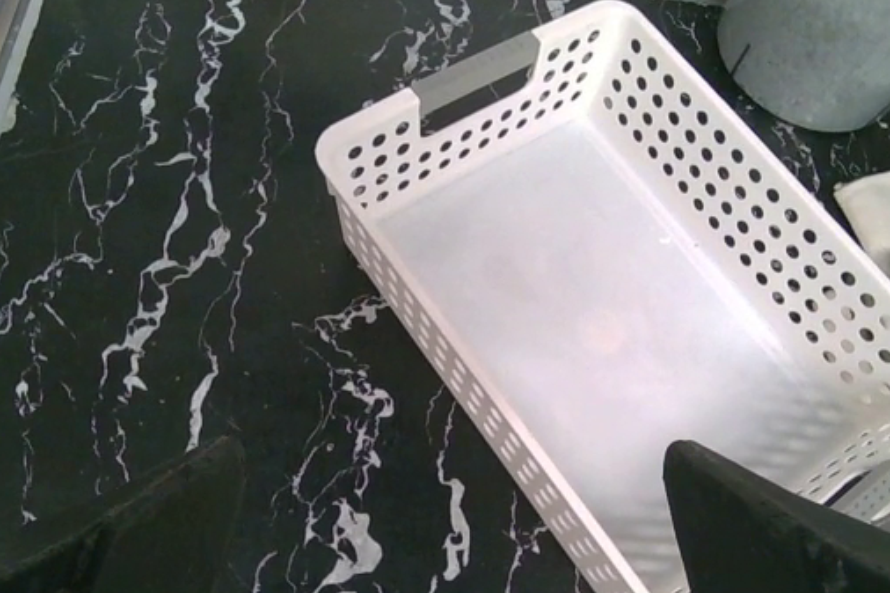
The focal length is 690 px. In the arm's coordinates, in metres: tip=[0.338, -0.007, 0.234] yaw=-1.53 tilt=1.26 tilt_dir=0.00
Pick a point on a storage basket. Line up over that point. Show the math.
Storage basket: at (616, 278)
Where the gripper would land: (397, 566)
Offset right in the picture ≈ 0.124 m
Offset up in the picture ≈ 0.171 m
Picture right, in the arm's axes = (cos(yaw), sin(yaw)) = (cos(-1.53), sin(-1.53)) = (0.041, -0.999)
Picture up, in the arm's axes = (-sin(yaw), cos(yaw)) = (0.999, 0.041)
Move = offset right · picture right + offset up · picture up = 0.124 · (0.041, -0.999) + 0.171 · (0.999, 0.041) = (0.176, -0.117) m
Goal = tip + move = (0.338, -0.007) + (0.176, -0.117) = (0.514, -0.124) m
Length of the move = √(0.176² + (-0.117)²) = 0.211 m
Lined up before the move (within 0.02 m)? 0.211 ≥ 0.02, so no
